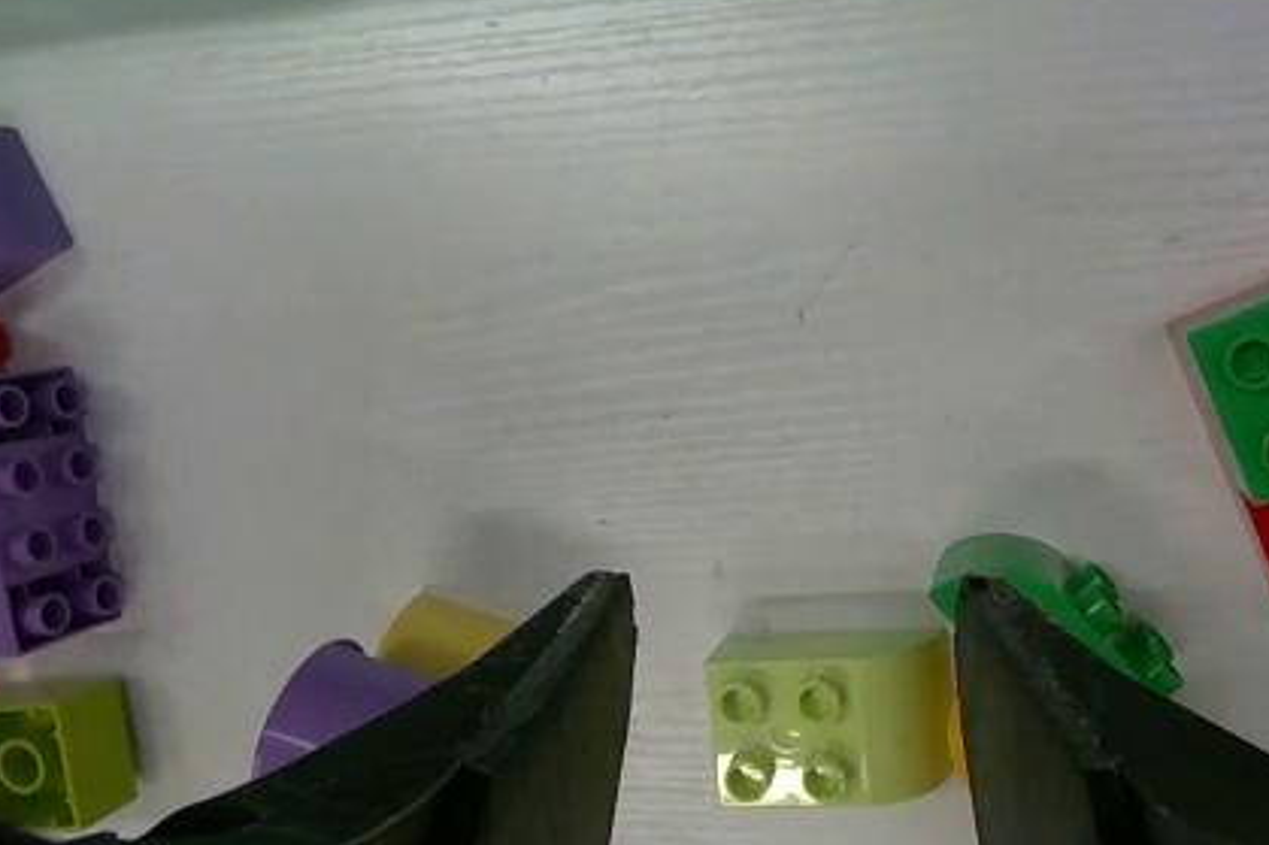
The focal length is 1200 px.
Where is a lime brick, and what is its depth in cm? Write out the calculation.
Pixel: (831, 719)
Edge pixels: (828, 633), (833, 803)
Apparent size = √((833 − 828)² + (803 − 633)²) = 170 px
Real size ≈ 3.4 cm
Depth = focal length × real size / apparent size = 1200 × 3.4 / 170 = 24.0 cm
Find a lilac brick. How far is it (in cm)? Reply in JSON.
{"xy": [1, 461], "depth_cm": 26.2}
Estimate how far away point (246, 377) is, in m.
0.275
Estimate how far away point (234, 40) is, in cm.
26.4
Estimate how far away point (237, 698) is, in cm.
28.8
